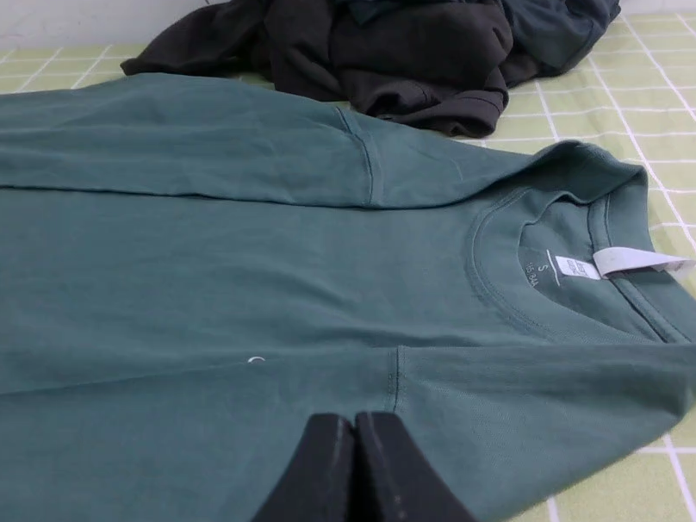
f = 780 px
Prompt: please estimate depth for the surface at column 679, row 134
Use a full sentence.
Response: The camera is separated from the surface at column 679, row 134 by 57.5 centimetres.

Prompt: Report the depth value at the surface at column 458, row 446. Use a full sentence.
Response: In this image, the depth of the surface at column 458, row 446 is roughly 31.4 centimetres.

Prompt: Say which is more distant from the camera: the surface at column 208, row 68 or the surface at column 680, row 390. Use a full sentence.
Response: Comparing how far the surface at column 208, row 68 and the surface at column 680, row 390 are from the camera, the farther is the surface at column 208, row 68.

Prompt: Tell me the distance from the viewpoint to the surface at column 556, row 483. Use a full sentence.
Response: The z-distance from the camera to the surface at column 556, row 483 is 30.1 centimetres.

Prompt: Depth estimate for the surface at column 562, row 211, please. Use a full sentence.
Response: The camera is separated from the surface at column 562, row 211 by 47.0 centimetres.

